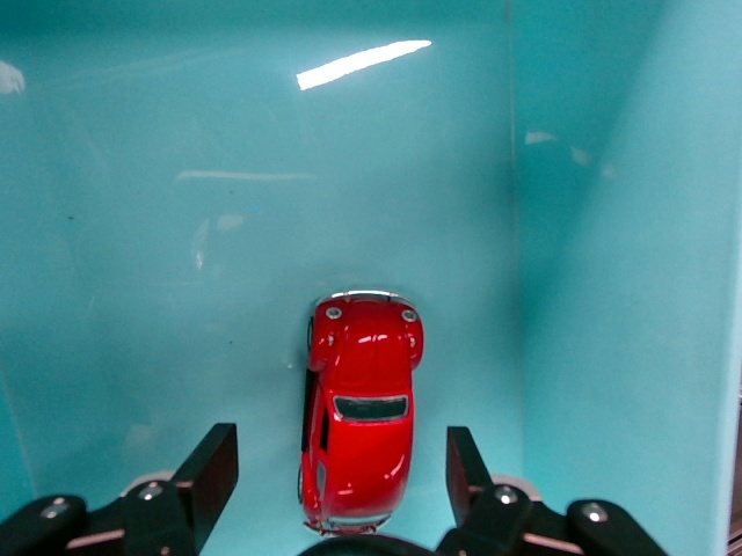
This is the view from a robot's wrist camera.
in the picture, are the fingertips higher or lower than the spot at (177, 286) lower
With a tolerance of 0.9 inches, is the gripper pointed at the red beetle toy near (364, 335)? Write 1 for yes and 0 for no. 0
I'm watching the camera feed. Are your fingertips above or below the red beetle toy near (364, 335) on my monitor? below
